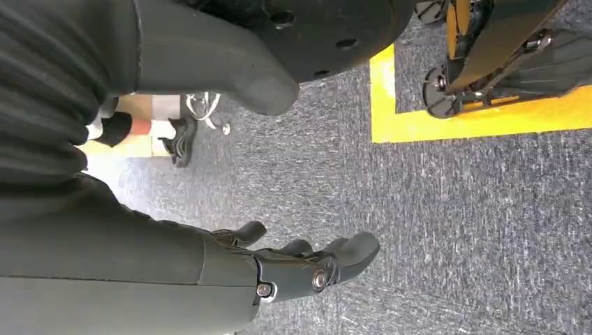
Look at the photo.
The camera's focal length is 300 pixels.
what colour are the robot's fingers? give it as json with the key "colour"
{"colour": "black"}

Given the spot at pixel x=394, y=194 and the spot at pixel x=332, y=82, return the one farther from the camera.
spot at pixel x=332, y=82

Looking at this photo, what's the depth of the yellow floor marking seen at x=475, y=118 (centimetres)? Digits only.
53.9

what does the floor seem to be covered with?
short-pile carpet

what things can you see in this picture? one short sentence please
there's a dark robot hand, a carpeted floor with tape on it, some black and orange mechanical parts, a person's shoe and a white cable.

